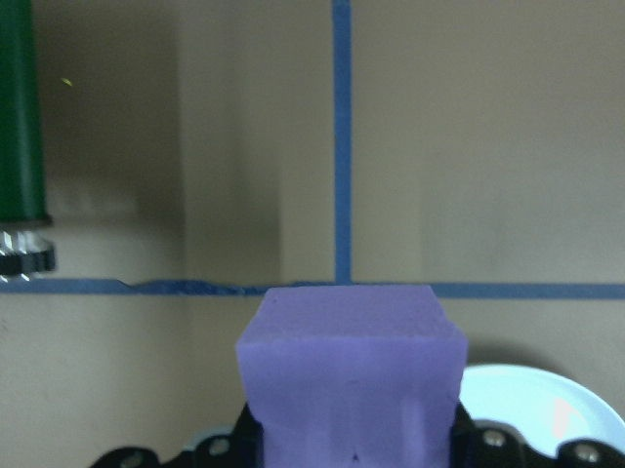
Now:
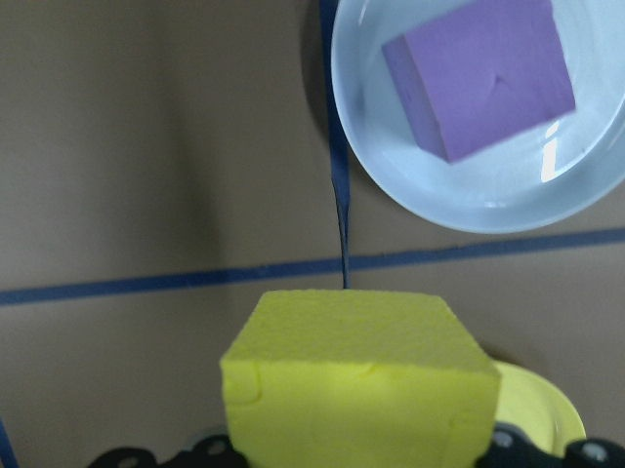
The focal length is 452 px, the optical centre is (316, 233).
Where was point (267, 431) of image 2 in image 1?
moved
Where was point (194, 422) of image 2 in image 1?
out of view
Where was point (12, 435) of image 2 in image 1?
out of view
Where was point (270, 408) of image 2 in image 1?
moved
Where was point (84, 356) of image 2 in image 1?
out of view
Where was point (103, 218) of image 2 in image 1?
out of view
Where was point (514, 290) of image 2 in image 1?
out of view
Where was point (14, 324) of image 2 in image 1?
out of view
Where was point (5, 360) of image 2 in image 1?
out of view
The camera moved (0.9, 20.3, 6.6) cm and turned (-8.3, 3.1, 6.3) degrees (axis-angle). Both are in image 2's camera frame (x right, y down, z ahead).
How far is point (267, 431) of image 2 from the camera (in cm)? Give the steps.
Same point in image 1: it moved, so can't triangulate
Estimated depth ≈ 10.8 cm
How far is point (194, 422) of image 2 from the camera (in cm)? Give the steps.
Same point in image 1: out of view, so can't triangulate
Estimated depth ≈ 30.9 cm
